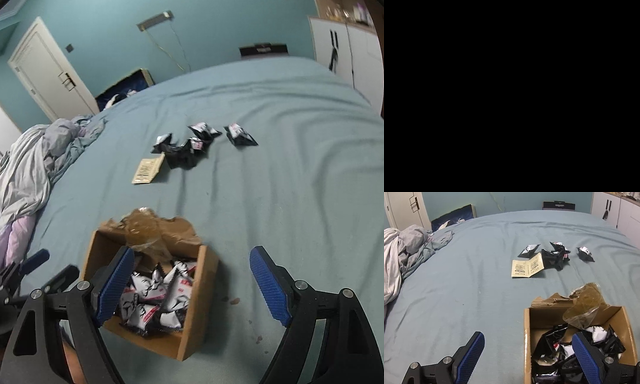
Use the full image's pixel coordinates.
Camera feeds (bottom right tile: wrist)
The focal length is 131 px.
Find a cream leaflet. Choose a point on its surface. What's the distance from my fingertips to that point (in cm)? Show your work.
Where the fingertips would meet: pixel (528, 332), depth ≈ 13.1 cm
Cream leaflet: pixel (528, 268), depth ≈ 35.2 cm
Ahead = object depth - fingertip depth = 35.2 - 13.1 = 22.1 cm
Right of the fingertips ≈ -0.1 cm
Down from the fingertips ≈ -11.7 cm
Straight-line distance = √(ahead² + right² + down²) = √(22.1² + (-0.1)² + (-11.7)²) = 25.0 cm
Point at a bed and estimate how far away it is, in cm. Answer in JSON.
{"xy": [467, 285], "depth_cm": 32.2}
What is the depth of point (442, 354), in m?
0.21
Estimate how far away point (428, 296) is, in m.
0.30
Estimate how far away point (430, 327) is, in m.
0.24
